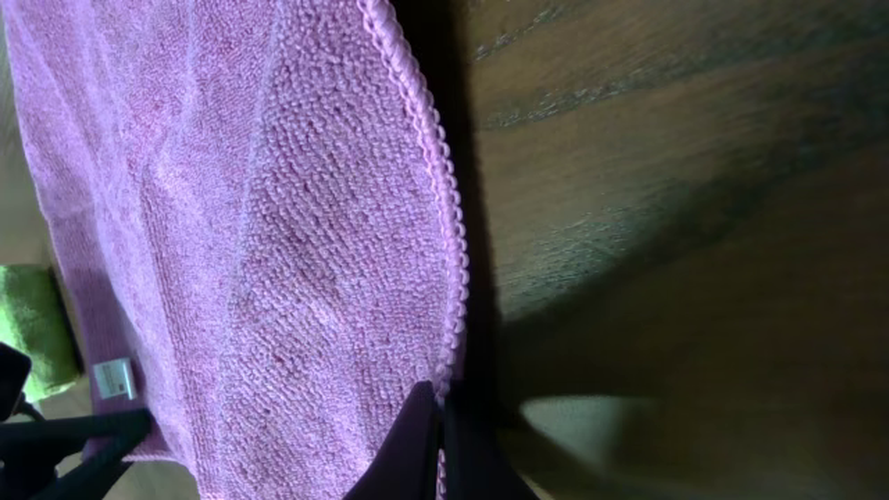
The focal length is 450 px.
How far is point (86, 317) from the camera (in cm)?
26.7
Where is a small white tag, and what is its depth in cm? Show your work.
Location: (113, 372)
Opposite edges: (110, 362), (117, 394)
Apparent size = sqrt((117 - 110)^2 + (394 - 362)^2) = 33 px
Physical size ≈ 1.9 cm
Depth = focal length * physical size / apparent size = 450 * 1.9 / 33 = 25.9 cm
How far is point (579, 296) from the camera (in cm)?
7.3
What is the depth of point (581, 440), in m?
0.078
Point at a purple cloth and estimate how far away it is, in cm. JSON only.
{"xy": [232, 136], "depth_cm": 12.8}
